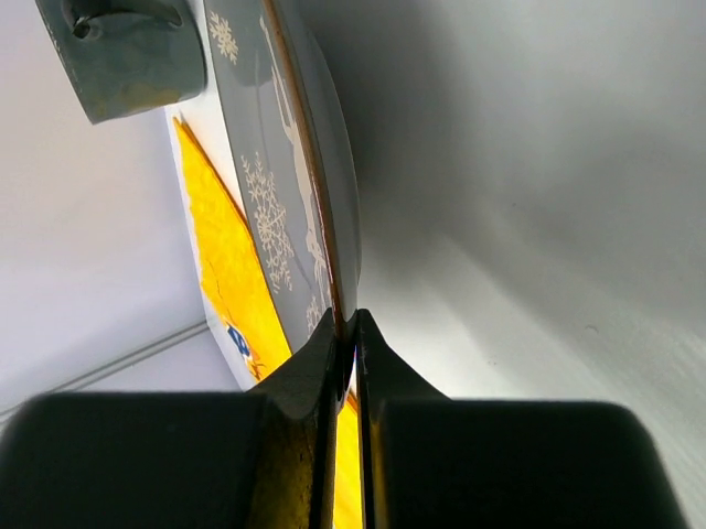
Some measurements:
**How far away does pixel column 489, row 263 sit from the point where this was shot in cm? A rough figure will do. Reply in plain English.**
It's roughly 16cm from the lens.

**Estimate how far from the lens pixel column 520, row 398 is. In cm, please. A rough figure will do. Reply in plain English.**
I'd say 17cm.

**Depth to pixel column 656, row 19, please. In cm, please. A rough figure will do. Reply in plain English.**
About 9cm from the camera.

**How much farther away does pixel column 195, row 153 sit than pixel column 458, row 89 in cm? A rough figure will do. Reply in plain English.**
Depth difference is 30cm.

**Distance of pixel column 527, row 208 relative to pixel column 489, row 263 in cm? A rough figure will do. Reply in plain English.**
It comes to 3cm.

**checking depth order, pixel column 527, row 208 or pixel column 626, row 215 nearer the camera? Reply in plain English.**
Pixel column 626, row 215 sits closer.

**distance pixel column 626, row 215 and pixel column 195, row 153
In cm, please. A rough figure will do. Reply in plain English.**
I'd say 41cm.

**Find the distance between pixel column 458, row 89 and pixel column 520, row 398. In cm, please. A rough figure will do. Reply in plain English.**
I get 12cm.

